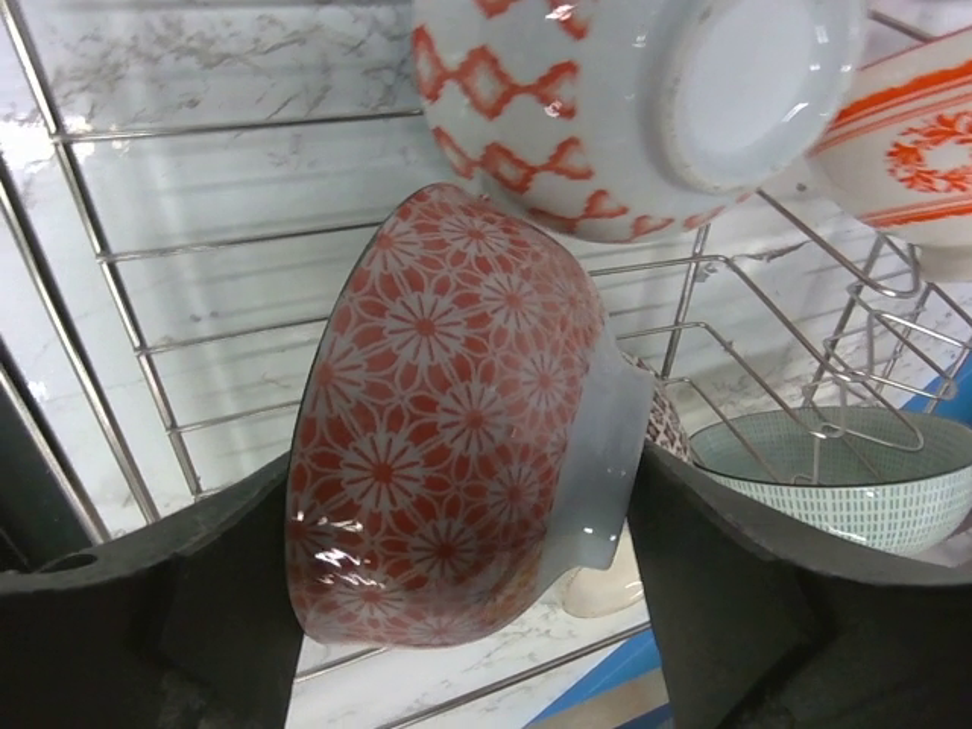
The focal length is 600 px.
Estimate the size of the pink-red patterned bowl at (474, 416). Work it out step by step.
True size: about 8.4 cm
Edge pixels: (416, 646), (522, 224)
Size in the image = sqrt((522 - 416)^2 + (646 - 224)^2) = 435 px
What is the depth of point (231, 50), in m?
0.155
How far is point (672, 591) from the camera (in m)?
0.110
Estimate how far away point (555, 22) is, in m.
0.115
